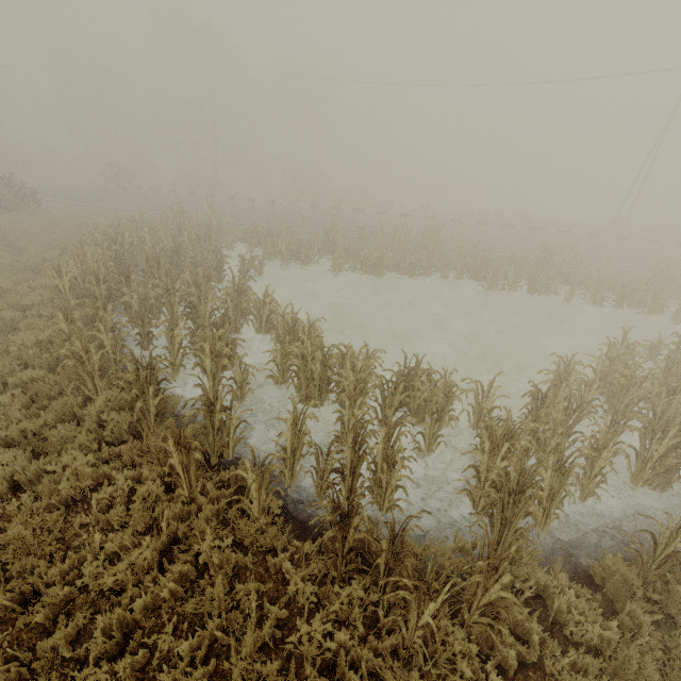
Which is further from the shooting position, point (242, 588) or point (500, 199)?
point (500, 199)

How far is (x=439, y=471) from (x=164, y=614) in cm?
495

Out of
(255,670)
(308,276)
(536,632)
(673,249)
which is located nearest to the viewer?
(255,670)

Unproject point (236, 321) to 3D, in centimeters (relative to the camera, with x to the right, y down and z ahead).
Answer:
(-318, -57, 1043)

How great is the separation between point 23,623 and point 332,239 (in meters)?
18.0

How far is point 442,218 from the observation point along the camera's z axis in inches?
1095

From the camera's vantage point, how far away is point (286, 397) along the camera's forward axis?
850 centimetres

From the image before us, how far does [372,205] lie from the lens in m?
31.3

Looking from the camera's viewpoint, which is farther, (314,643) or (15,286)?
(15,286)

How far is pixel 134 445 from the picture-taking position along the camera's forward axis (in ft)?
20.2

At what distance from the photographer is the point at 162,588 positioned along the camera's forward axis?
4.18 meters

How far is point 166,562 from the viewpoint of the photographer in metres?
4.37

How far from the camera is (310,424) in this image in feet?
25.2

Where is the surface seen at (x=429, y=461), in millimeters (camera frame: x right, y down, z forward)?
(1795, 2440, 6879)

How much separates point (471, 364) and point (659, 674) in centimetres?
777

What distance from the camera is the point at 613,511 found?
19.9 ft

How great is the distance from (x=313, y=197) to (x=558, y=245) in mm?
21220

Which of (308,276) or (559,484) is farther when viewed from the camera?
(308,276)

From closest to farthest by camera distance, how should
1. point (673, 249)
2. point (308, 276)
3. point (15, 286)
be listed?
point (15, 286) < point (308, 276) < point (673, 249)

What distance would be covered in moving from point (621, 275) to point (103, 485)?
68.4 ft

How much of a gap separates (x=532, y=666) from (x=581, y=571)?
167 cm

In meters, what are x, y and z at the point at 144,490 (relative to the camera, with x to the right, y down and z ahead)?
(-2.99, 2.28, 5.18)
